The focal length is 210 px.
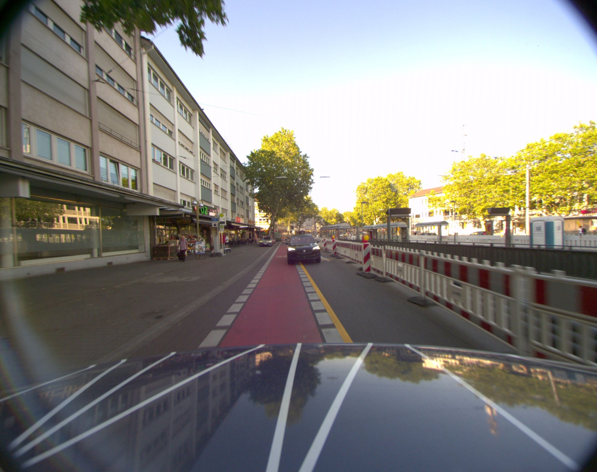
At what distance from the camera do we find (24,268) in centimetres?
785

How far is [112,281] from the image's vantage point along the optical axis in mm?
7826

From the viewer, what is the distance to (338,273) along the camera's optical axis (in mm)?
8891

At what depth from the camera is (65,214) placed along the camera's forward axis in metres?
13.0

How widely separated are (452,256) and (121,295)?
42.6 ft

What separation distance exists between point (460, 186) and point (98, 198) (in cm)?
5012

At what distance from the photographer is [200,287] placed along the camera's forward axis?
7.13 metres

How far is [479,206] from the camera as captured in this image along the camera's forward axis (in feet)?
124

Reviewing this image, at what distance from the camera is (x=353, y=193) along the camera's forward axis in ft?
256

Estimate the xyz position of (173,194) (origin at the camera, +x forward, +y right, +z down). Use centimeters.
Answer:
(1772, -1064, -372)

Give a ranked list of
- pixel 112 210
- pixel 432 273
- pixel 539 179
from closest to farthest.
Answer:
pixel 432 273
pixel 112 210
pixel 539 179

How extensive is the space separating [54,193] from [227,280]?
314 inches

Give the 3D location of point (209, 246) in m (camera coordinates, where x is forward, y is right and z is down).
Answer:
(22.20, -9.50, 0.84)

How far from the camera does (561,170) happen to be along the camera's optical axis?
31.2 metres

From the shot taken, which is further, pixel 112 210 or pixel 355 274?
pixel 112 210

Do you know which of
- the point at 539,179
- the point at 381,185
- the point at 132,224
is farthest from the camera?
the point at 381,185

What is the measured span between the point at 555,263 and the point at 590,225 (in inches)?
1310

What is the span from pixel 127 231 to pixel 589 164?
55.6 m

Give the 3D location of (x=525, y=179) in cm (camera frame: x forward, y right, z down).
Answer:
(3472, 3734, -978)

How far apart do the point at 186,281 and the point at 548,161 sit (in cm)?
5005

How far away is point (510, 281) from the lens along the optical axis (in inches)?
259

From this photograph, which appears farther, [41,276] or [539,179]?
[539,179]
